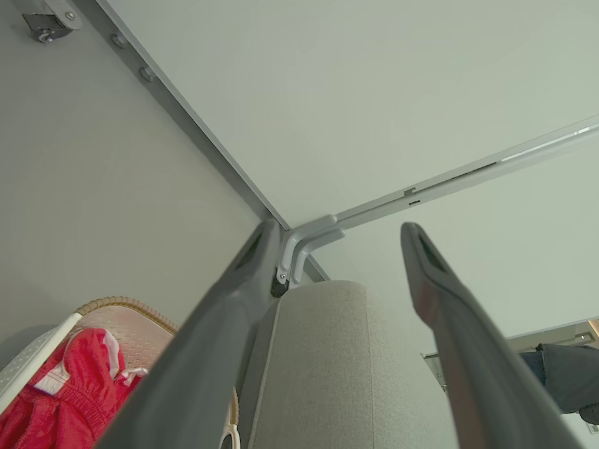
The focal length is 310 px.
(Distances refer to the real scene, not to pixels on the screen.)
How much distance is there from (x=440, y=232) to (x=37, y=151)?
3.284 ft

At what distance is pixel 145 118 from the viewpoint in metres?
0.741

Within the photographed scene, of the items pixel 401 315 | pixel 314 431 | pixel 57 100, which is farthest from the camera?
pixel 401 315

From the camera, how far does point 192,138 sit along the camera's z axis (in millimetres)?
862

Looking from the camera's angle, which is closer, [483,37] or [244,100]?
[483,37]

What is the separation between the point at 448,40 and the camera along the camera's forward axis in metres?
0.602

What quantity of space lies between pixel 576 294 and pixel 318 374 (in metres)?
1.191

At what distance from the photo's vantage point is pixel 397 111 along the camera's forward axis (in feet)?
2.364

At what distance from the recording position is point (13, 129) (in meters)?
0.498

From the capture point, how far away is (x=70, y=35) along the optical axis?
0.631m

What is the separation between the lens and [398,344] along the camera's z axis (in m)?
0.668

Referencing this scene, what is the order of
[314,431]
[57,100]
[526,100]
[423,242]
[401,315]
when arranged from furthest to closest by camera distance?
[401,315] → [526,100] → [57,100] → [314,431] → [423,242]

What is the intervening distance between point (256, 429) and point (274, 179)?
0.602 metres

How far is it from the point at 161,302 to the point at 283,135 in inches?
18.90

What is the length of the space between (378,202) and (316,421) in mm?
603

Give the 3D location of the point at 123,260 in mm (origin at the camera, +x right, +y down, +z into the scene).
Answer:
(-318, 65, 589)

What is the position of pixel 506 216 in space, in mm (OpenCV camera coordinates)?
(645, -24, 890)

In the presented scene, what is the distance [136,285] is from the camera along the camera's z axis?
593 millimetres

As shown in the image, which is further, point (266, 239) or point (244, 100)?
point (244, 100)

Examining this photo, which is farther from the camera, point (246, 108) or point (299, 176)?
point (299, 176)

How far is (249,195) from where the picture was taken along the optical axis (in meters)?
1.001

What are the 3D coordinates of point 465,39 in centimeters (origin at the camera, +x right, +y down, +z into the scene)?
(35.1, -39.3, 59.5)

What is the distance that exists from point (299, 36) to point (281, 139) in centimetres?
24.9
